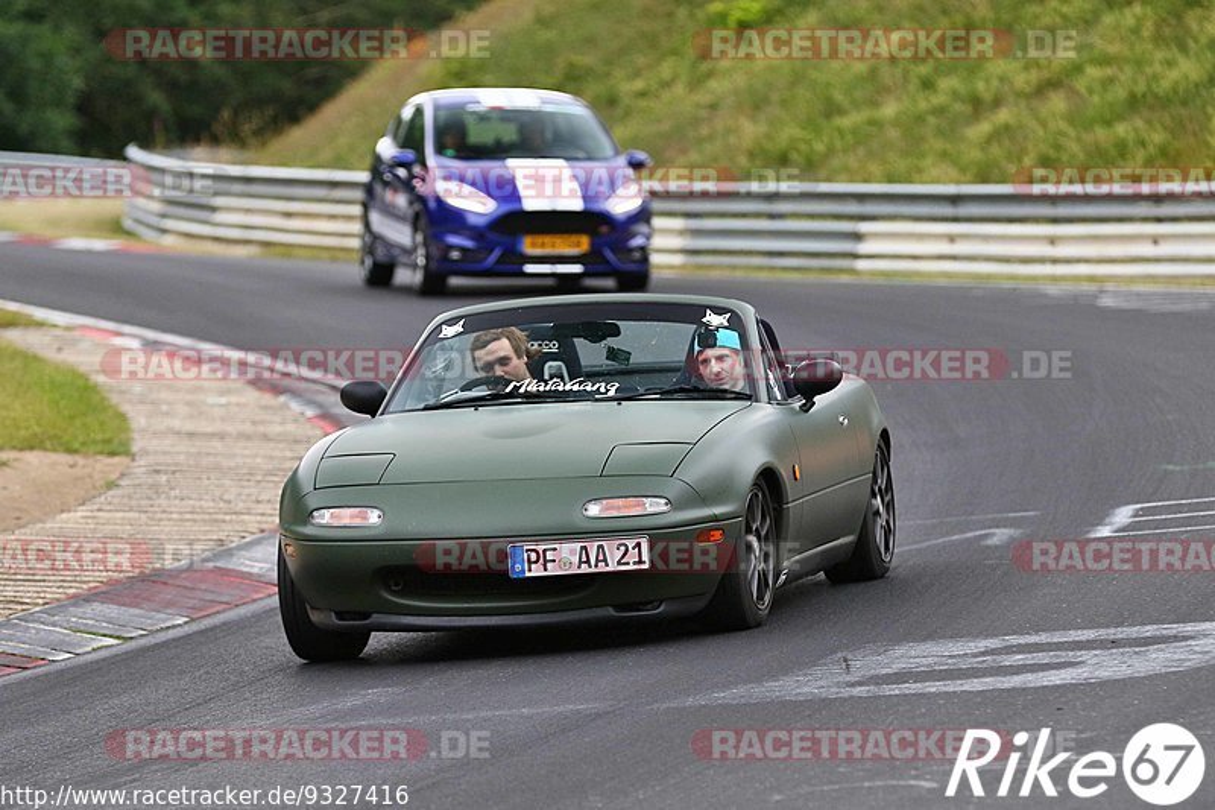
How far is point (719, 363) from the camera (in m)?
18.859
